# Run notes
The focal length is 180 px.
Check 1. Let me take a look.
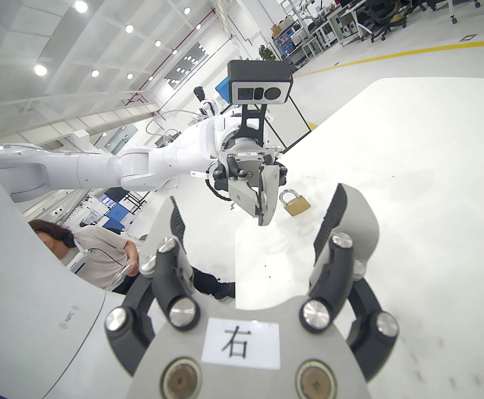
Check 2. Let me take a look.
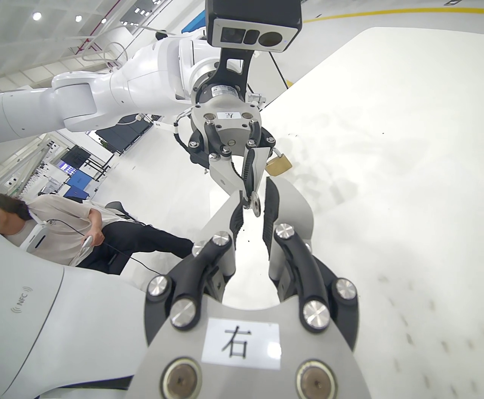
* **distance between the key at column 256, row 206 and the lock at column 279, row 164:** 0.7 ft.
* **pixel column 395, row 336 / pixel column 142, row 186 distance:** 12.8 ft.
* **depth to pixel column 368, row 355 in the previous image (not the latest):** 0.2 ft.
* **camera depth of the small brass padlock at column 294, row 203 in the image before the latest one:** 1.2 ft.
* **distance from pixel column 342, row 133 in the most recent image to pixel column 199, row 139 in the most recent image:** 0.8 ft.
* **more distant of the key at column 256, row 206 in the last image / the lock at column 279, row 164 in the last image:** The lock.
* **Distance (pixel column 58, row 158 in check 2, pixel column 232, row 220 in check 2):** 21.3 ft.
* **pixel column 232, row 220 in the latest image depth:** 0.3 ft.
